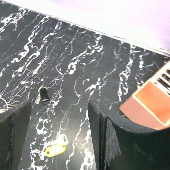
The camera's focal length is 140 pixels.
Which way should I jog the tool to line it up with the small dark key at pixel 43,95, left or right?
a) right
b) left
b)
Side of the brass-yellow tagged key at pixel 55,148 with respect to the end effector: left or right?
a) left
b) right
a)
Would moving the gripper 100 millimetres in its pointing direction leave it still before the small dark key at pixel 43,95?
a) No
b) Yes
b)
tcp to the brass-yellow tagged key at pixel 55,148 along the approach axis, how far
1.4 centimetres.
